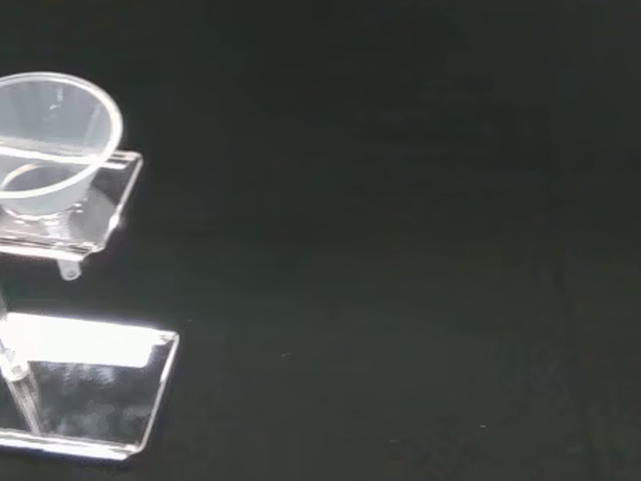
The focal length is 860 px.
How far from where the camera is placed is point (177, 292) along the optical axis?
2.108 feet

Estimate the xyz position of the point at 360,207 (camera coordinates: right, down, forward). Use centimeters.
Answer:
(3.3, -2.8, 71.1)

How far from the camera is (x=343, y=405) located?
0.57 meters

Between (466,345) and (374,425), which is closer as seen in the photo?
(374,425)

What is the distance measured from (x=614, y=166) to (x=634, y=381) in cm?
23.0

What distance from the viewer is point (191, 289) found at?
645mm

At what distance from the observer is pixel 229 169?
29.27 inches

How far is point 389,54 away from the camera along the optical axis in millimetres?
872

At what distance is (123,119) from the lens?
0.79 m

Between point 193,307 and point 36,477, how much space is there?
159mm

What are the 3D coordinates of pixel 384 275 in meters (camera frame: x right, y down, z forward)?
(0.049, 0.026, 0.658)

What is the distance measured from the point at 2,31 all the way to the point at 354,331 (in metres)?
0.53

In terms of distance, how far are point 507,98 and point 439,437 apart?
0.39 m

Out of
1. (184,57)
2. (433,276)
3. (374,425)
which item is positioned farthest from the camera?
(184,57)

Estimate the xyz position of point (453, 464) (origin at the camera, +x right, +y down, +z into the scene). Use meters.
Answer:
(0.083, 0.141, 0.546)

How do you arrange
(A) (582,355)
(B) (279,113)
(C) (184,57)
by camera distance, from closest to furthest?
(A) (582,355), (B) (279,113), (C) (184,57)

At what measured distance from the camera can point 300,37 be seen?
0.89 m

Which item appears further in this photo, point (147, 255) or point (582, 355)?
point (147, 255)

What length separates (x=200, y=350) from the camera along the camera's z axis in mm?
605

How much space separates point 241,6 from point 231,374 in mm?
488

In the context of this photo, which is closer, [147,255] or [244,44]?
[147,255]

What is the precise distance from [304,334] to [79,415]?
0.16 meters

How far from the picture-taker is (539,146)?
771 mm
